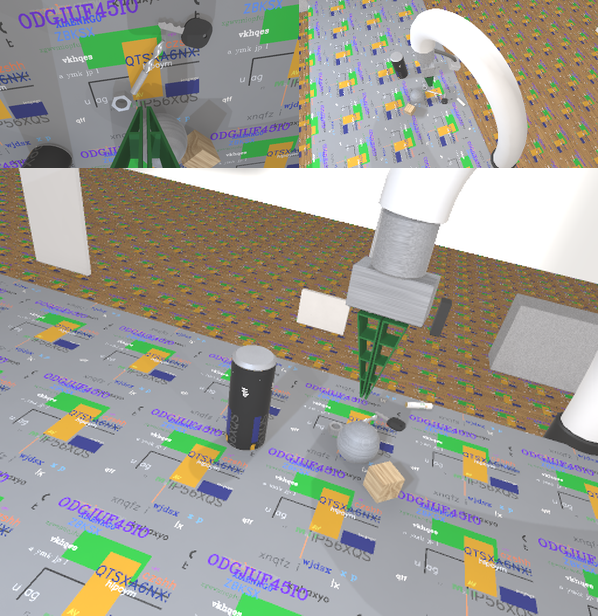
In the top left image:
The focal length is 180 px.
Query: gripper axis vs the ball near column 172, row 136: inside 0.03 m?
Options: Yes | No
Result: No
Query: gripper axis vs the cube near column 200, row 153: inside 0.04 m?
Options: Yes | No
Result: No
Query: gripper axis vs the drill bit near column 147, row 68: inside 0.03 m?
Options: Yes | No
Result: Yes
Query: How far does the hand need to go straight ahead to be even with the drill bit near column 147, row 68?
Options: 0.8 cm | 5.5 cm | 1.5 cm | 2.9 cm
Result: 5.5 cm
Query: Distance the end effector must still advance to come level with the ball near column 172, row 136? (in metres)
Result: 0.016 m
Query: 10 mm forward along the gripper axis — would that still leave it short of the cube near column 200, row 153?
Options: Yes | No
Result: Yes
